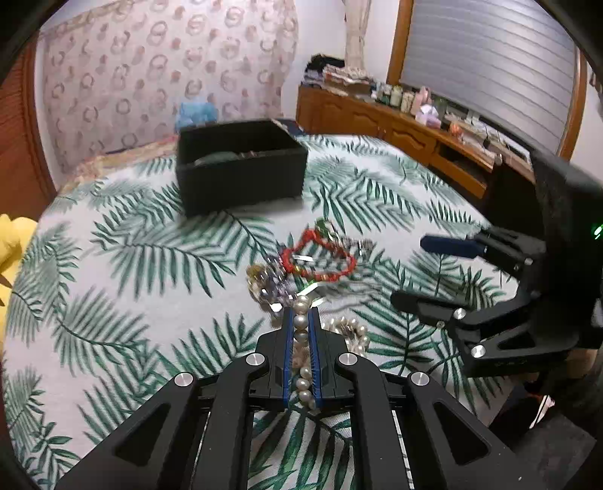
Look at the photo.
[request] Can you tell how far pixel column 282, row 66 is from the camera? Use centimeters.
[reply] About 158.2 cm from the camera.
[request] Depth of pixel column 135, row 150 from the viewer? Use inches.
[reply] 39.1 in.
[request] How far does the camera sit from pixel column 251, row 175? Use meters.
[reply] 0.205 m.
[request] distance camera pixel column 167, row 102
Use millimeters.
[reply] Estimated at 1373 mm.
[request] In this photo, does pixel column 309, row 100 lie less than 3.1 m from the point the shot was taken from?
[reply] Yes.
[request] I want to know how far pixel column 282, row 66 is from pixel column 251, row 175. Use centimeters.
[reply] Straight line: 215.0 cm.
